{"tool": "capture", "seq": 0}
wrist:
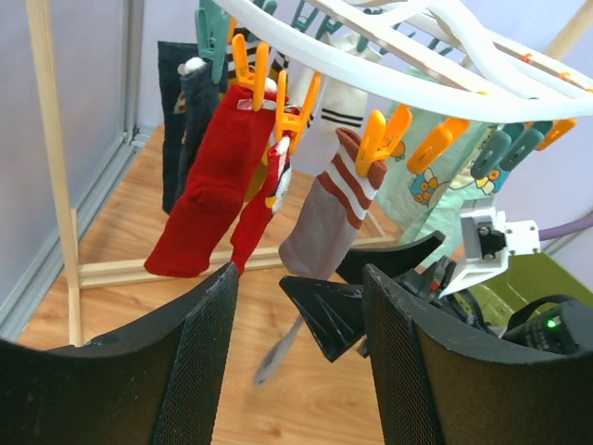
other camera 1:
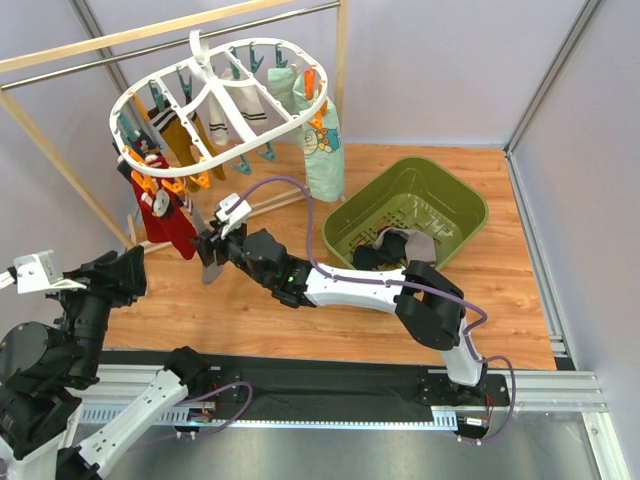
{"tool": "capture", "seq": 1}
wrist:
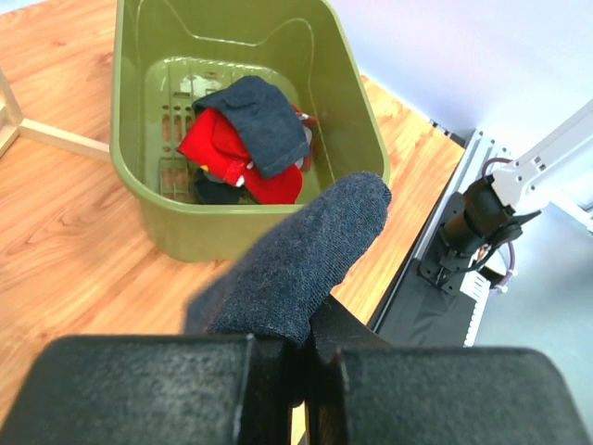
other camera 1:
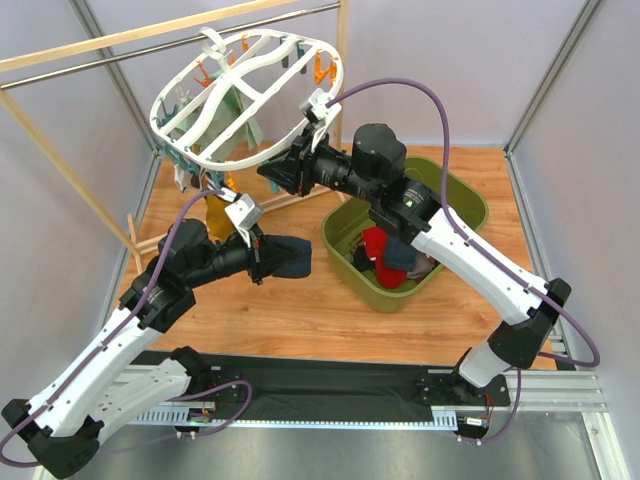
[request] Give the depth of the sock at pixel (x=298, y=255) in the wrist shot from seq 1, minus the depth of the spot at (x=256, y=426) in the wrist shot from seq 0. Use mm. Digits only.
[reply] -386
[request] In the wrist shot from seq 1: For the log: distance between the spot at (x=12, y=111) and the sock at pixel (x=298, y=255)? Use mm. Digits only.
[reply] 500
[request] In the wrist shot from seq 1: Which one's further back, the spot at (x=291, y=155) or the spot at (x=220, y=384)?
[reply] spot at (x=291, y=155)
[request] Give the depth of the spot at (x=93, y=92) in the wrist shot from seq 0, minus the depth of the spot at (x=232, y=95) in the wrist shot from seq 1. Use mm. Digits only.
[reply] 175
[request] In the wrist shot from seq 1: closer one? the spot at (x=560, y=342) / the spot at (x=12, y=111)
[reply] spot at (x=12, y=111)
